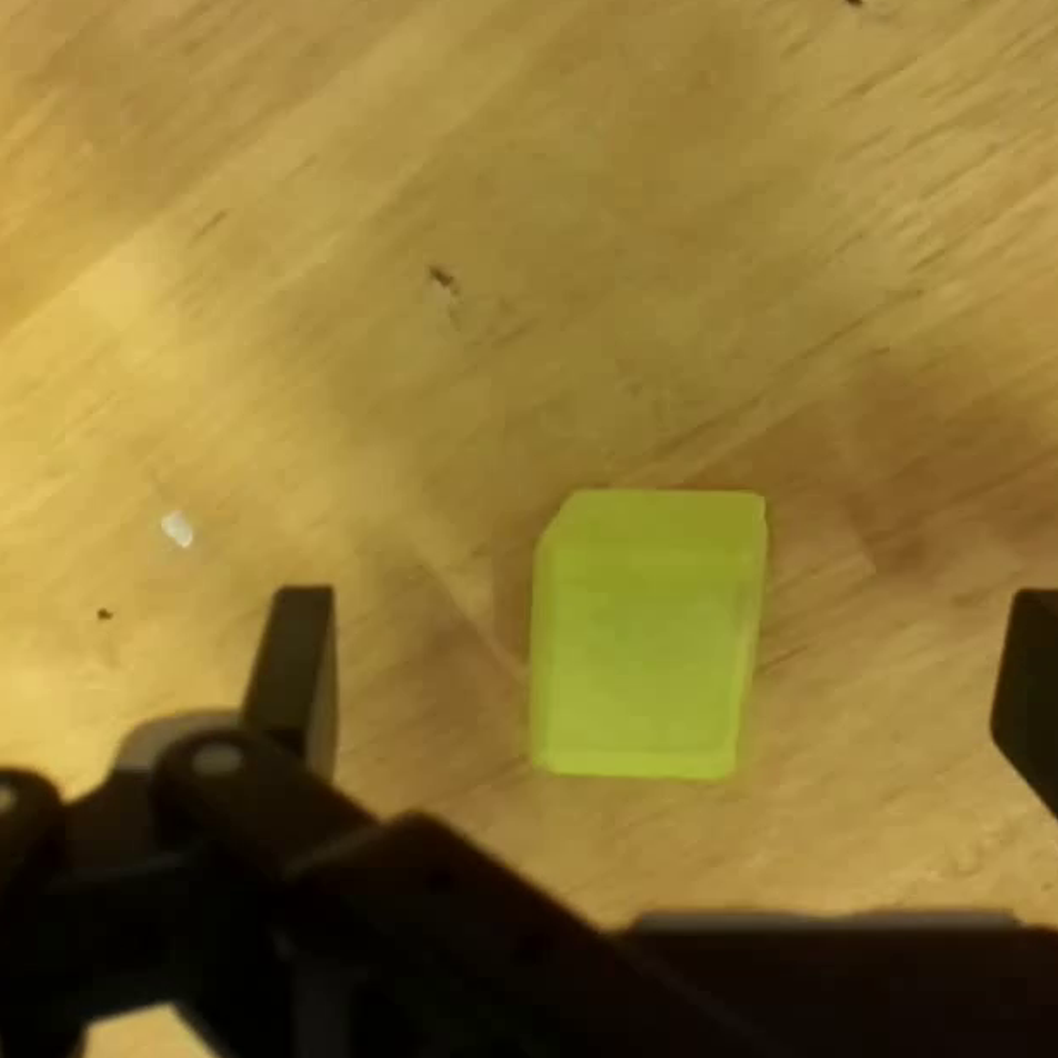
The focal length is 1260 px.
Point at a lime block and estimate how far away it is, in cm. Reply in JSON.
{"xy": [648, 641], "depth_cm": 16.3}
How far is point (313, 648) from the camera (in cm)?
13.7
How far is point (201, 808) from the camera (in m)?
0.107
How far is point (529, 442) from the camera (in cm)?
18.8
